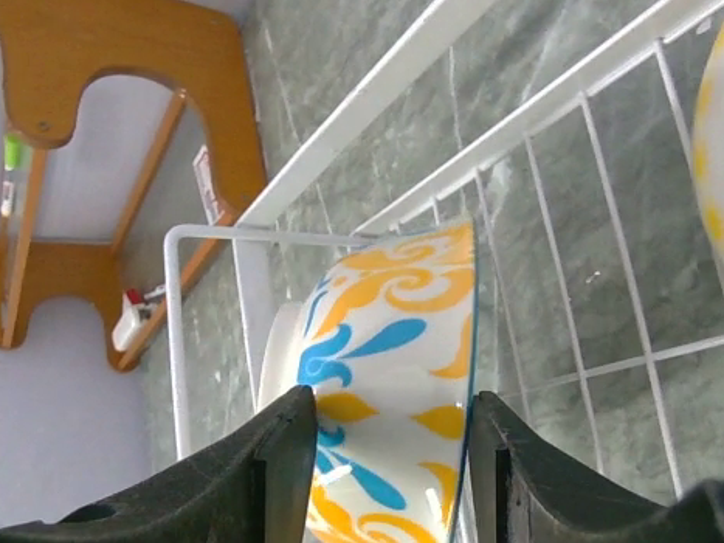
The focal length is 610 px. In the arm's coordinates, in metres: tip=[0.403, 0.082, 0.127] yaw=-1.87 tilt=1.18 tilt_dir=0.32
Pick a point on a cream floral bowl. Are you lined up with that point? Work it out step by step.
Cream floral bowl: pixel (382, 335)
Going straight down, the gripper lands at: (403, 396)
Gap right in the picture ≈ -0.004 m
Gap up in the picture ≈ 0.014 m
Picture right, in the arm's axes = (cos(yaw), sin(yaw)) = (cos(-1.87), sin(-1.87)) = (-0.295, -0.956)
Picture up, in the arm's axes = (-sin(yaw), cos(yaw)) = (0.956, -0.295)
Move = gap right · picture right + gap up · picture up = -0.004 · (-0.295, -0.956) + 0.014 · (0.956, -0.295) = (0.015, 0.000) m
Target = tip + move = (0.403, 0.082) + (0.015, 0.000) = (0.418, 0.082) m
Distance to move = √(0.015² + 0.000²) = 0.015 m
Lined up (within 0.02 m)? 0.015 < 0.02, so yes
